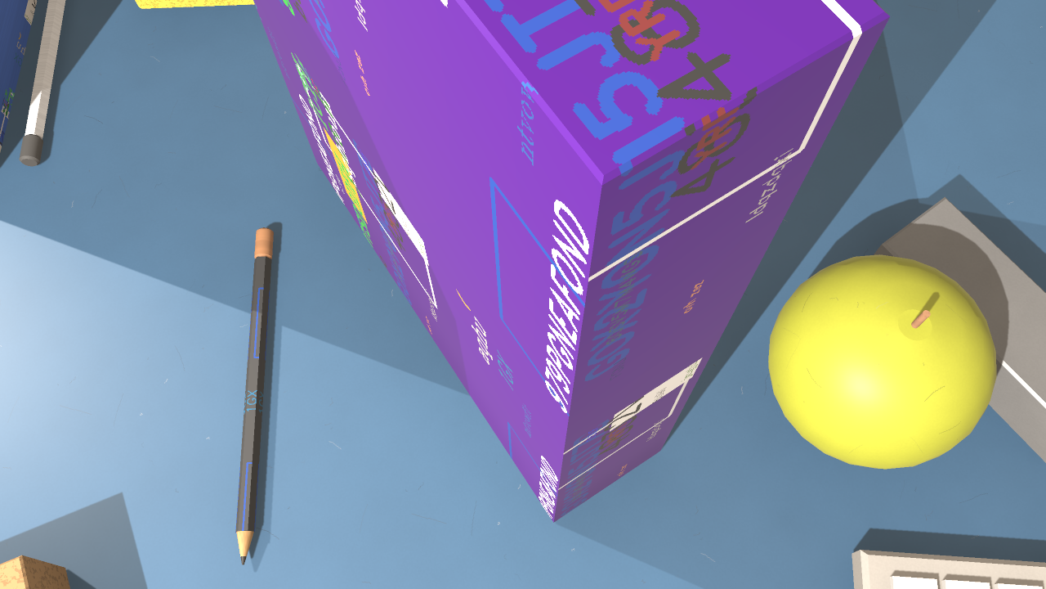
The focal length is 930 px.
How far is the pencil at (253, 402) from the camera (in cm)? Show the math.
Physical size ~ 14.3 cm
Endpoints: (242, 564), (266, 227)
Size in the image = sqrt((266 - 242)**2 + (564 - 227)**2) = 338 px
Depth = focal length * physical size / size in the image = 930 * 14.3 / 338 = 39.3 cm
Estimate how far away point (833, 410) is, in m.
0.328
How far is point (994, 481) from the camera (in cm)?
37.3
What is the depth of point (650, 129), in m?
0.130
